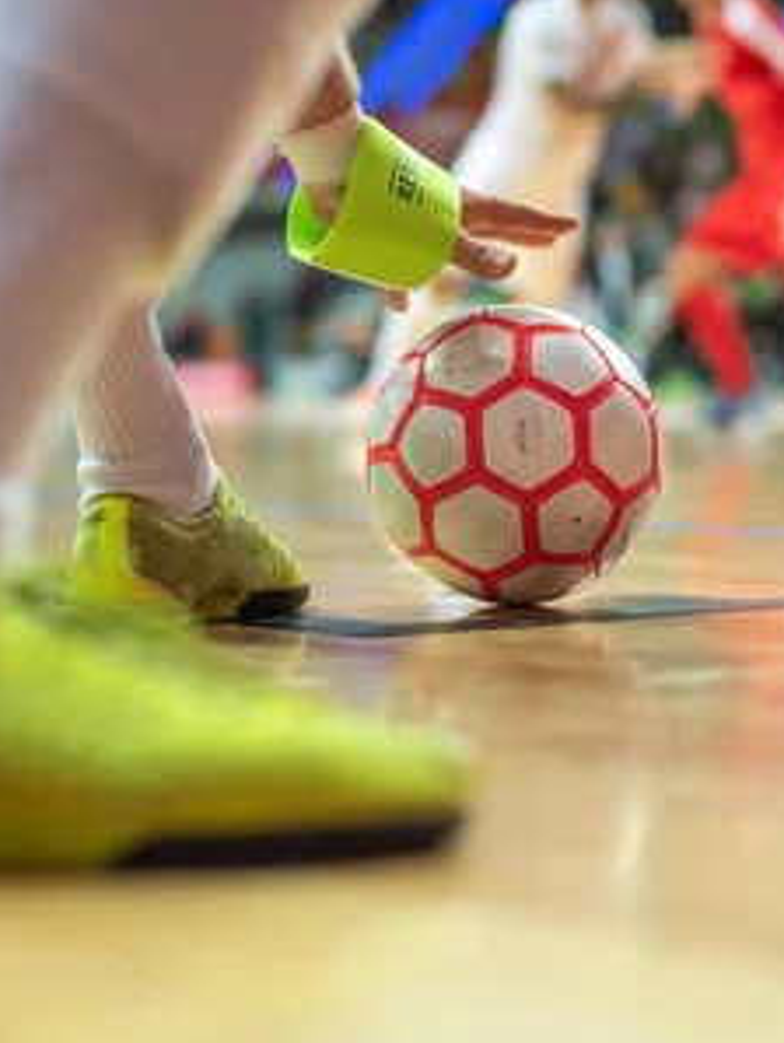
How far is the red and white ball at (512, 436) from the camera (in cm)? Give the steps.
Endpoints: (512, 305), (512, 605)
Physical span ~ 24.5 cm
Span in the image = 605 - 305 = 300 px
Focal length ~ 2490 px
Depth = focal length * physical span / span in the image = 2490 * 24.5 / 300 = 203.3 cm
